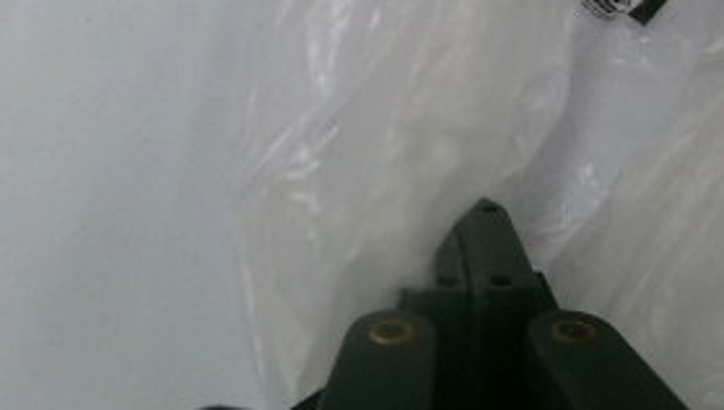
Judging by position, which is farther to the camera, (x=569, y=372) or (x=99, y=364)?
(x=99, y=364)

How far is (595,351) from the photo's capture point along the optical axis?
2.60 inches

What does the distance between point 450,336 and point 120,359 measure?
0.080m

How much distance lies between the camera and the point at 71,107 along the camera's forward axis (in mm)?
134

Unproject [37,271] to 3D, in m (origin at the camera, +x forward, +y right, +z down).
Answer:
(0.131, -0.073, 0.015)

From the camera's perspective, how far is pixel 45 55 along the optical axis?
0.451 ft

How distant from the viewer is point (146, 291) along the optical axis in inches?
4.92

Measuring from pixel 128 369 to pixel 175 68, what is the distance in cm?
6.7

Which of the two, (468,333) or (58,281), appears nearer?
(468,333)

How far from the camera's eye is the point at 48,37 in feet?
0.453

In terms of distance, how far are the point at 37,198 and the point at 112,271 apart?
2.6cm

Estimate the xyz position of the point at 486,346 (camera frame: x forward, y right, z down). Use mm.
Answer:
(77, 17, 20)

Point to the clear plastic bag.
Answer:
(406, 89)

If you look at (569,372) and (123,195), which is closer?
(569,372)

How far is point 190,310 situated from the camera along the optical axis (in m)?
0.125

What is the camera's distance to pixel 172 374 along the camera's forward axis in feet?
0.401

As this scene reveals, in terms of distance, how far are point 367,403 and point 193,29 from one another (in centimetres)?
10.0

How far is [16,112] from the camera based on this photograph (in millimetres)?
137
